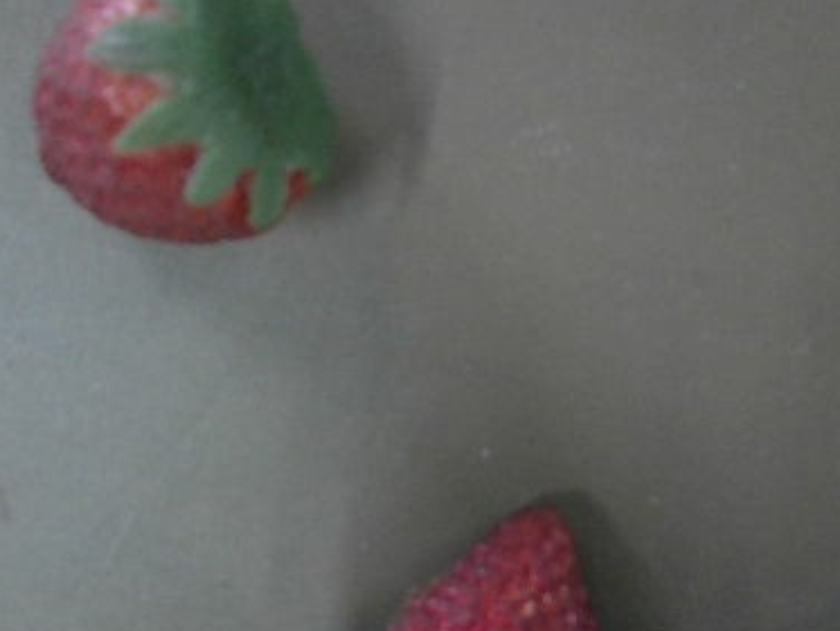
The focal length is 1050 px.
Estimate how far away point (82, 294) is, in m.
0.139
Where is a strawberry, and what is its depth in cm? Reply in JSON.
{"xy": [181, 102], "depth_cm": 10.6}
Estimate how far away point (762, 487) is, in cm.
14.4
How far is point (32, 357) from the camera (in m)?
0.141
